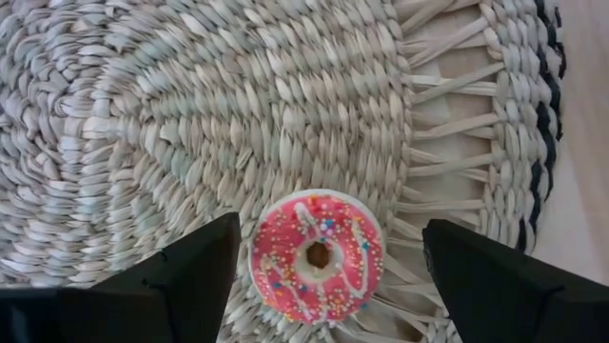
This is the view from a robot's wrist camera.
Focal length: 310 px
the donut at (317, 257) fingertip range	1.2 centimetres
